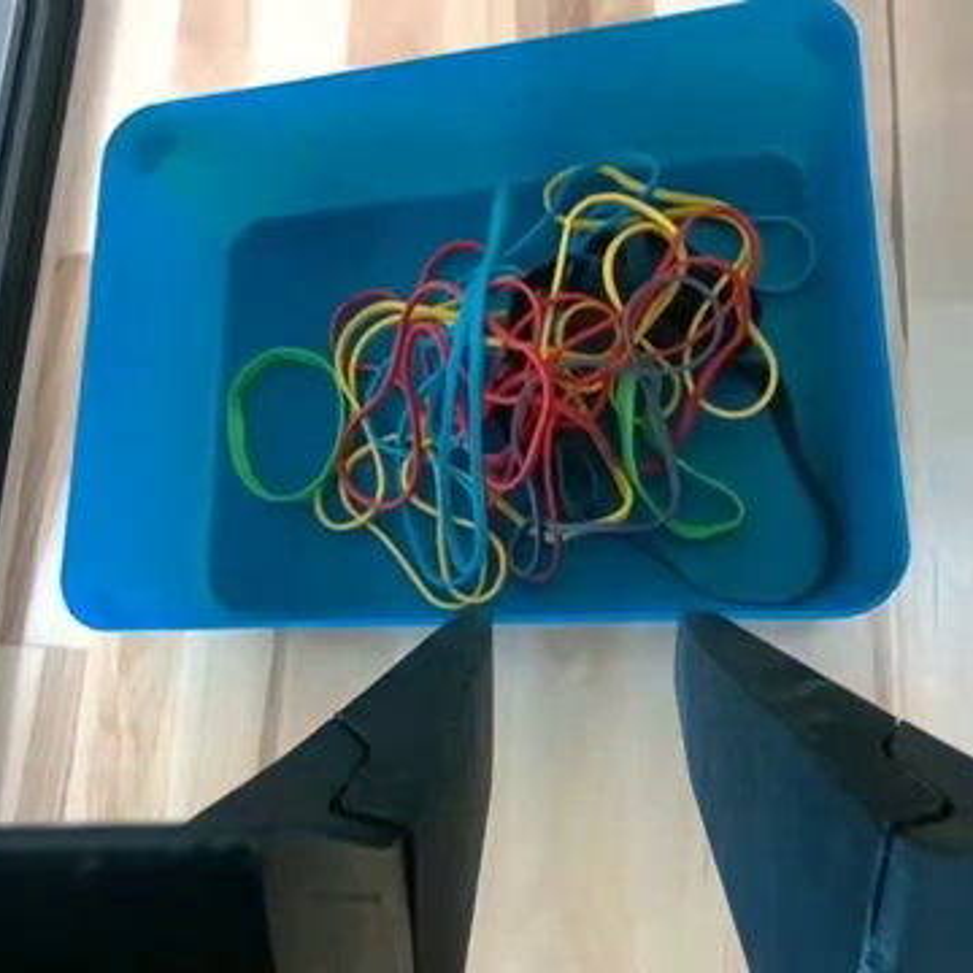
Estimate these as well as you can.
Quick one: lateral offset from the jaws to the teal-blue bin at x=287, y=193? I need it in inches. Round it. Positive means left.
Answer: 4
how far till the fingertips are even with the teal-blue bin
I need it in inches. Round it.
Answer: 11
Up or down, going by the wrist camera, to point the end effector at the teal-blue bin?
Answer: up
